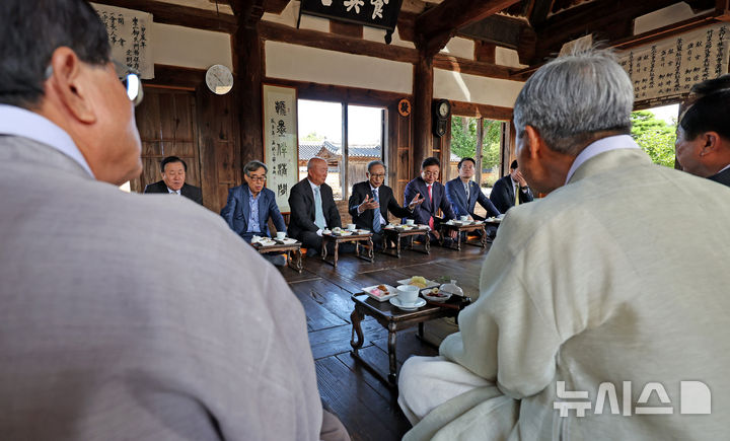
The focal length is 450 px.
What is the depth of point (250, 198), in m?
3.914
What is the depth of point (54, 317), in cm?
82.4
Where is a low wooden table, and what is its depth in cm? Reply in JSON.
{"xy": [395, 324], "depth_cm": 194.8}
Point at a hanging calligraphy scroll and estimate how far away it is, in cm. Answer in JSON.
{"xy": [281, 141], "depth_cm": 473.9}
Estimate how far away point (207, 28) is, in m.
4.292
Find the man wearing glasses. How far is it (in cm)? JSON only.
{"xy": [376, 202], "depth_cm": 444.5}
